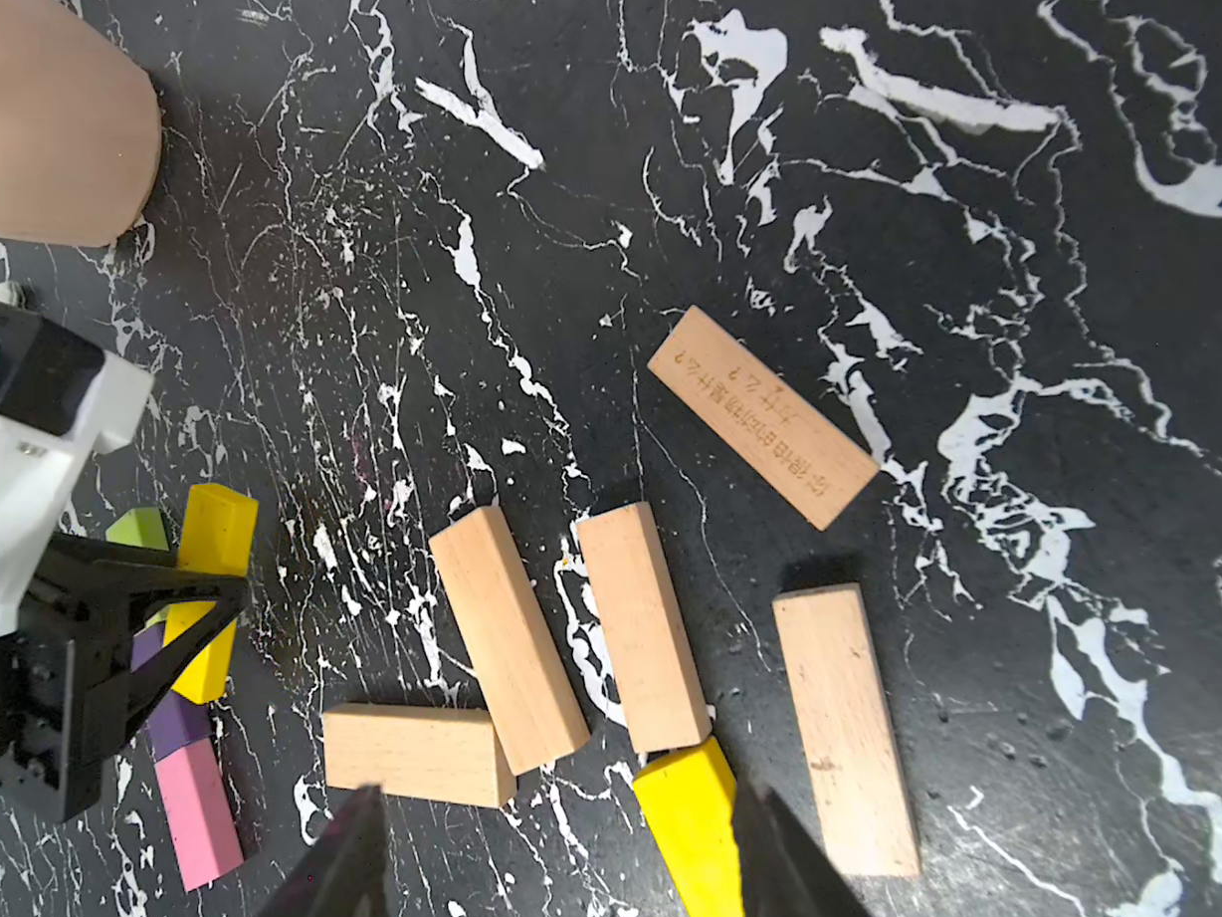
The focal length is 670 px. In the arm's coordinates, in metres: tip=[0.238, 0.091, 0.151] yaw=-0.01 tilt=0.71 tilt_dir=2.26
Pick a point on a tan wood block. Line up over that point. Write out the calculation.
Tan wood block: pixel (849, 746)
Where the gripper would land: (779, 630)
Error right in the picture ≈ 0.022 m
Error up in the picture ≈ -0.026 m
Picture right, in the arm's axes = (cos(yaw), sin(yaw)) = (cos(-0.01), sin(-0.01)) = (1.000, -0.010)
Picture up, in the arm's axes = (-sin(yaw), cos(yaw)) = (0.010, 1.000)
Move = error right · picture right + error up · picture up = 0.022 · (1.000, -0.010) + (-0.026) · (0.010, 1.000) = (0.022, -0.026) m
Target = tip + move = (0.238, 0.091) + (0.022, -0.026) = (0.260, 0.065) m
Distance to move = √(0.022² + (-0.026)²) = 0.034 m
Lined up to begin with (within 0.02 m)? 0.034 ≥ 0.02, so no
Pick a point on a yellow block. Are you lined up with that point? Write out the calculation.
Yellow block: pixel (684, 788)
Where the gripper would land: (779, 630)
Error right in the picture ≈ -0.028 m
Error up in the picture ≈ -0.046 m
Picture right, in the arm's axes = (cos(yaw), sin(yaw)) = (cos(-0.01), sin(-0.01)) = (1.000, -0.010)
Picture up, in the arm's axes = (-sin(yaw), cos(yaw)) = (0.010, 1.000)
Move = error right · picture right + error up · picture up = -0.028 · (1.000, -0.010) + (-0.046) · (0.010, 1.000) = (-0.028, -0.046) m
Target = tip + move = (0.238, 0.091) + (-0.028, -0.046) = (0.210, 0.045) m
Distance to move = √((-0.028)² + (-0.046)²) = 0.054 m
Lined up (within 0.02 m)? 0.054 ≥ 0.02, so no
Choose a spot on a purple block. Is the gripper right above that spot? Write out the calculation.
Purple block: pixel (179, 721)
Where the gripper would land: (779, 630)
Error right in the picture ≈ -0.291 m
Error up in the picture ≈ -0.070 m
Picture right, in the arm's axes = (cos(yaw), sin(yaw)) = (cos(-0.01), sin(-0.01)) = (1.000, -0.010)
Picture up, in the arm's axes = (-sin(yaw), cos(yaw)) = (0.010, 1.000)
Move = error right · picture right + error up · picture up = -0.291 · (1.000, -0.010) + (-0.070) · (0.010, 1.000) = (-0.292, -0.067) m
Target = tip + move = (0.238, 0.091) + (-0.292, -0.067) = (-0.054, 0.024) m
Distance to move = √((-0.292)² + (-0.067)²) = 0.300 m
Lined up (within 0.02 m)? 0.300 ≥ 0.02, so no
